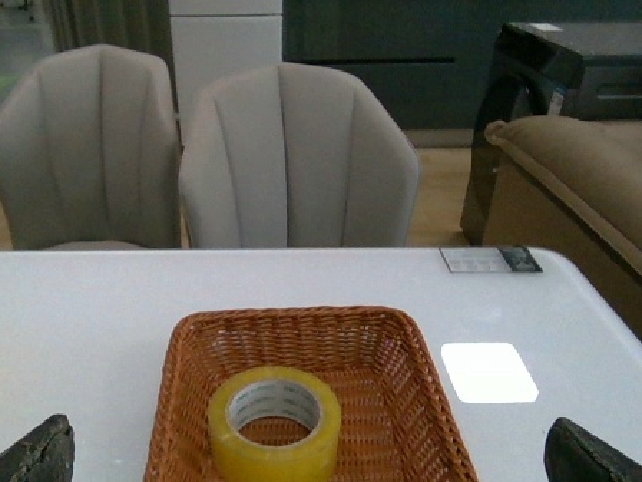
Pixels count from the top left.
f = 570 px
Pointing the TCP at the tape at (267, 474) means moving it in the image down.
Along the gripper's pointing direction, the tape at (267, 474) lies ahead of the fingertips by 0.24 m.
